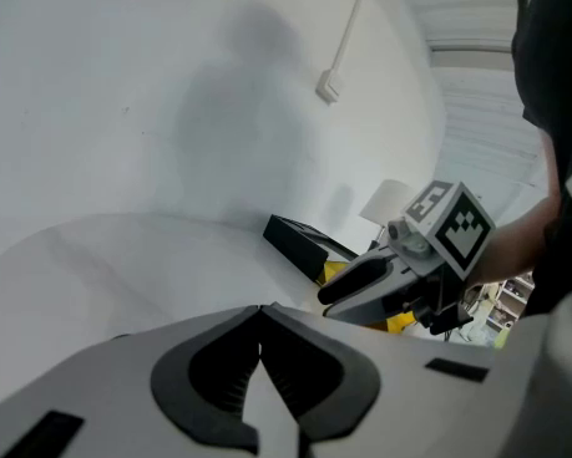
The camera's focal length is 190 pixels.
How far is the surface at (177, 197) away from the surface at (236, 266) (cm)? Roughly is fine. 26 cm
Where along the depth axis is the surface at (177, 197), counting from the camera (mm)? 439 mm
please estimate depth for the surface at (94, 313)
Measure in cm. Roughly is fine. 12 cm
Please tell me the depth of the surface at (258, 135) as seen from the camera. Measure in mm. 512 mm
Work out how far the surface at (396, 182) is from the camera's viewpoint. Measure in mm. 627 mm
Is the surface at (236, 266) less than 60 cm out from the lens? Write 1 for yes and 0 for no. 1
